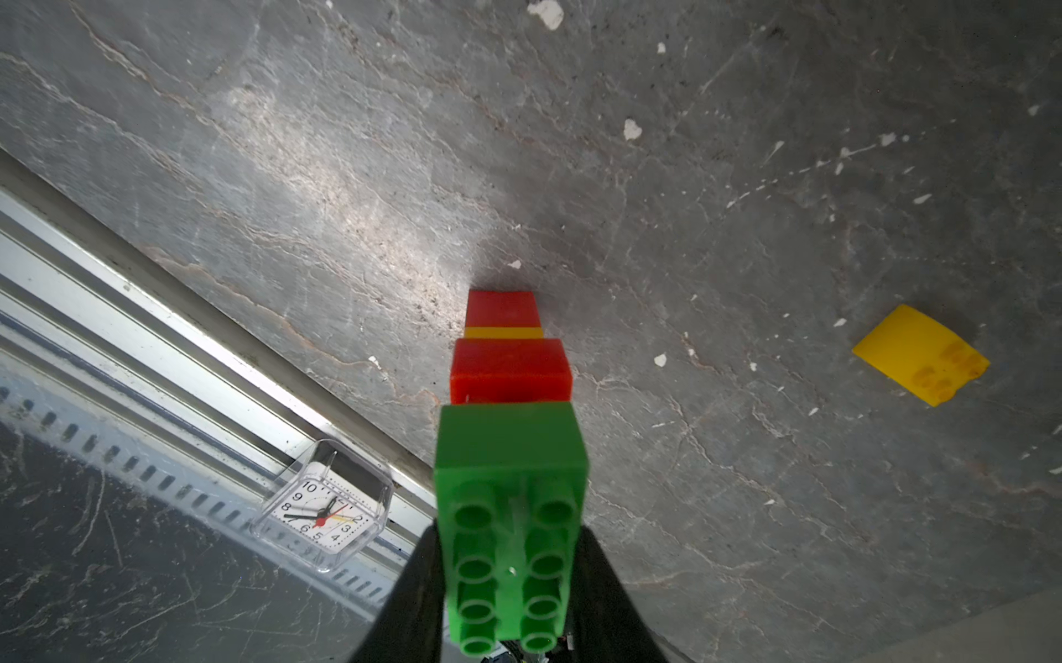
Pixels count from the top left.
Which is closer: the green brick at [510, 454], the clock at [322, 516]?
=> green brick
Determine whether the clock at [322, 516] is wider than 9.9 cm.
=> No.
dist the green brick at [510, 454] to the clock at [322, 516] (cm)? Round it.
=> 19
